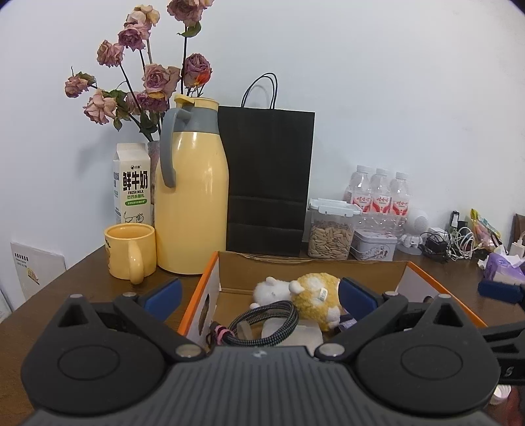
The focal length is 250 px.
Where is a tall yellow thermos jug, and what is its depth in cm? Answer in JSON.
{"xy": [192, 176], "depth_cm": 38.3}
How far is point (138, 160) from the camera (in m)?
0.46
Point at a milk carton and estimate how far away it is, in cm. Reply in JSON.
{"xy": [132, 179], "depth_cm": 45.9}
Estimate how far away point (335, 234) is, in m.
0.53
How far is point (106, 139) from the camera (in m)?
0.60
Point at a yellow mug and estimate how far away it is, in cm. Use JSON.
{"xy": [130, 243], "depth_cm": 34.6}
